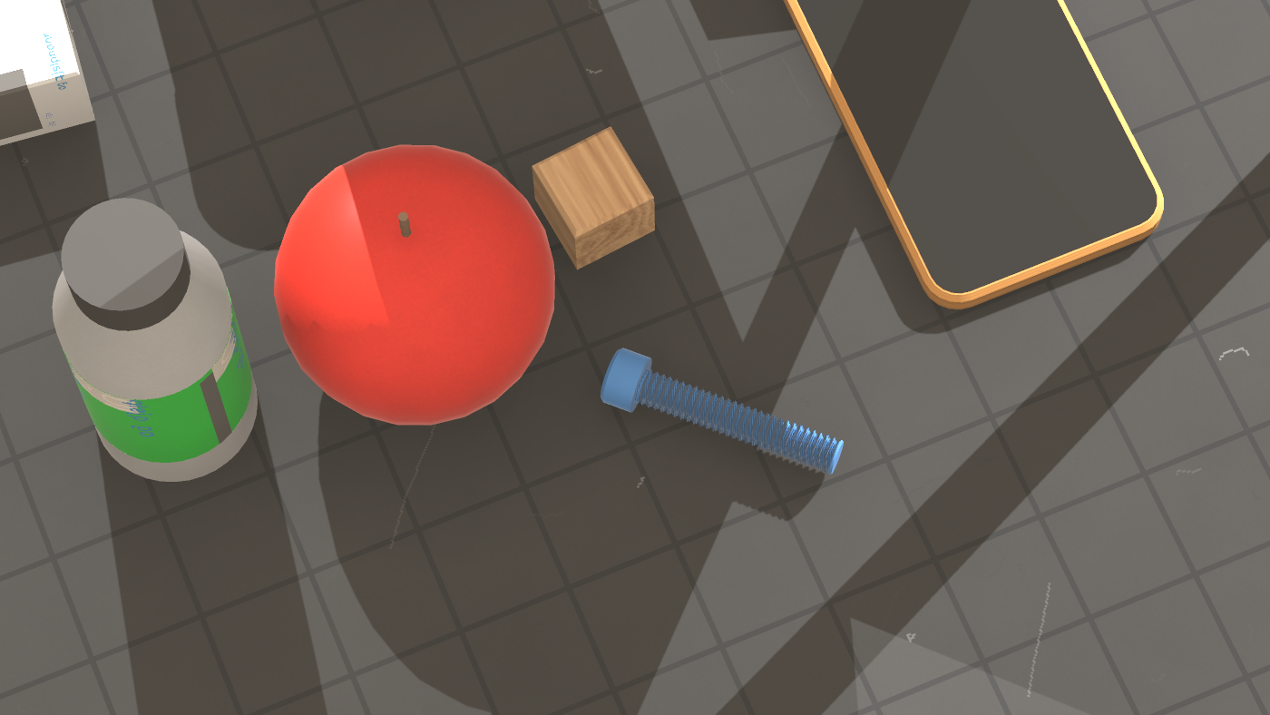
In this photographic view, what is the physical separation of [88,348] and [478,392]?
10.3cm

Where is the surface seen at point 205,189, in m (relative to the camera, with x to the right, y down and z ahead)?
(-0.118, -0.046, 1.034)

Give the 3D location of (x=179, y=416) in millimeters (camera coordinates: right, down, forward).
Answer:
(-117, 15, 960)

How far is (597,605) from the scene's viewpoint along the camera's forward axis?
0.988m

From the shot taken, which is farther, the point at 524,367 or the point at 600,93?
the point at 600,93

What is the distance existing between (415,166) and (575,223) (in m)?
0.056

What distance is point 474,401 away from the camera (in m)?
0.974

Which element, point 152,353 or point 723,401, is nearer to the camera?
point 152,353

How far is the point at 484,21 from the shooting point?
1052mm

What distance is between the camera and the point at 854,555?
99.2 centimetres

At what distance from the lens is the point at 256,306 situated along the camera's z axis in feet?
3.349

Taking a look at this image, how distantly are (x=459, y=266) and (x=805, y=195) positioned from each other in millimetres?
122

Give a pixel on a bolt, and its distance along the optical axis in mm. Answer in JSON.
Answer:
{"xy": [712, 411], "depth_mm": 997}

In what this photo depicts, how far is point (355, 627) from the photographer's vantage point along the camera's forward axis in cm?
98.6

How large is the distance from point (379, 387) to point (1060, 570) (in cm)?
18.6

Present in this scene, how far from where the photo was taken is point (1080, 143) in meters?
1.027

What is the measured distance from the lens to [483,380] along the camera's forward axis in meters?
0.966
